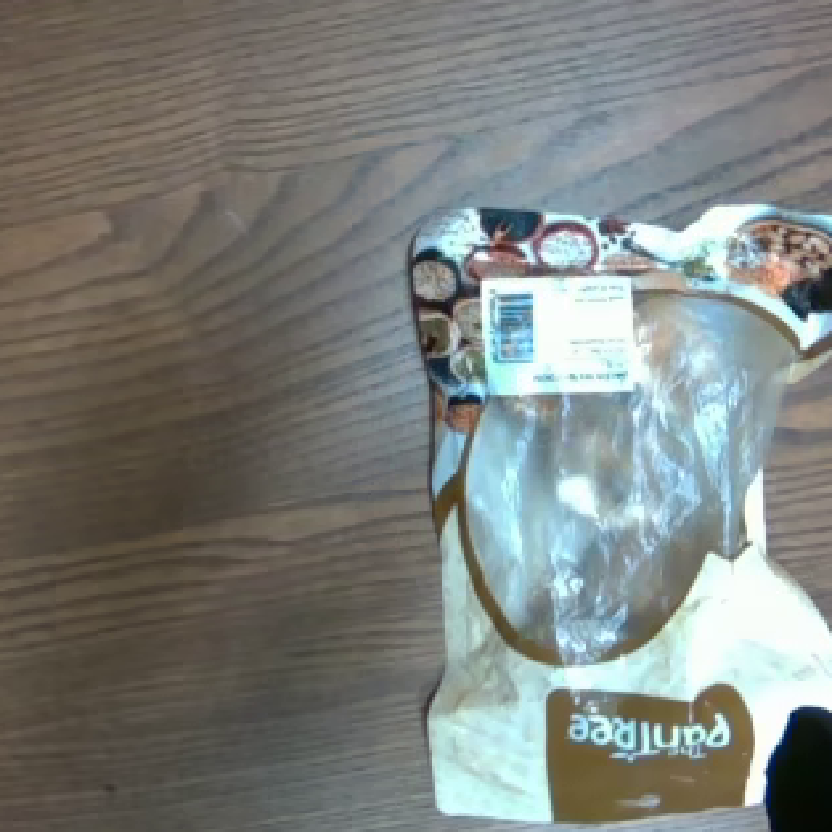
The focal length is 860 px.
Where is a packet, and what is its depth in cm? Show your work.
Location: (621, 335)
Opposite edges: (640, 223), (651, 814)
Size in the image = sqrt((651 - 640)^2 + (814 - 223)^2) = 591 px
Actual size: about 20.4 cm
Distance = focal length * actual size / size in the image = 860 * 20.4 / 591 = 29.7 cm
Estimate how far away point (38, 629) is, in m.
0.331
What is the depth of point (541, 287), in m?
0.288
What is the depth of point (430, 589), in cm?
32.6
